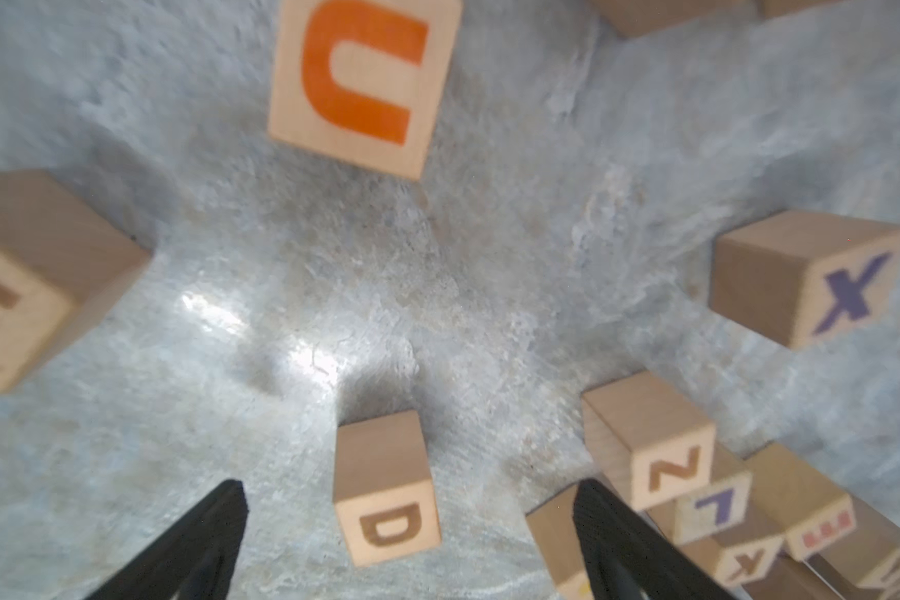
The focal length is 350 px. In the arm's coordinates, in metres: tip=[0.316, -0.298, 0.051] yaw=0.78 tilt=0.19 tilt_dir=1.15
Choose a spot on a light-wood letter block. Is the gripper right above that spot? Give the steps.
Light-wood letter block: pixel (366, 37)
Where the gripper would land: (405, 455)
Error right in the image ≈ -0.006 m
Error up in the image ≈ 0.099 m
Image right, in the arm's axes = (cos(yaw), sin(yaw)) = (cos(0.78), sin(0.78)) = (0.711, 0.703)
Image up, in the arm's axes = (-sin(yaw), cos(yaw)) = (-0.703, 0.711)
Move = error right × image right + error up × image up = -0.006 × (0.711, 0.703) + 0.099 × (-0.703, 0.711) = (-0.074, 0.066) m
New position = tip + move = (0.316, -0.298) + (-0.074, 0.066) = (0.242, -0.232) m
Distance to move = √((-0.074)² + 0.066²) = 0.099 m
Lined up (within 0.02 m)? 0.099 ≥ 0.02, so no
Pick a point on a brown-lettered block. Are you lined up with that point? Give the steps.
Brown-lettered block: pixel (30, 264)
Where the gripper would land: (405, 455)
Error right in the image ≈ -0.074 m
Error up in the image ≈ 0.063 m
Image right, in the arm's axes = (cos(yaw), sin(yaw)) = (cos(0.78), sin(0.78)) = (0.711, 0.703)
Image up, in the arm's axes = (-sin(yaw), cos(yaw)) = (-0.703, 0.711)
Move = error right × image right + error up × image up = -0.074 × (0.711, 0.703) + 0.063 × (-0.703, 0.711) = (-0.097, -0.007) m
New position = tip + move = (0.316, -0.298) + (-0.097, -0.007) = (0.219, -0.305) m
Distance to move = √((-0.097)² + (-0.007)²) = 0.097 m
Lined up (within 0.02 m)? 0.097 ≥ 0.02, so no
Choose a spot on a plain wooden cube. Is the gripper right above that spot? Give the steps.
Plain wooden cube: pixel (805, 270)
Where the gripper would land: (405, 455)
Error right in the image ≈ 0.113 m
Error up in the image ≈ 0.052 m
Image right, in the arm's axes = (cos(yaw), sin(yaw)) = (cos(0.78), sin(0.78)) = (0.711, 0.703)
Image up, in the arm's axes = (-sin(yaw), cos(yaw)) = (-0.703, 0.711)
Move = error right × image right + error up × image up = 0.113 × (0.711, 0.703) + 0.052 × (-0.703, 0.711) = (0.044, 0.116) m
New position = tip + move = (0.316, -0.298) + (0.044, 0.116) = (0.360, -0.182) m
Distance to move = √(0.044² + 0.116²) = 0.124 m
Lined up (within 0.02 m)? 0.124 ≥ 0.02, so no
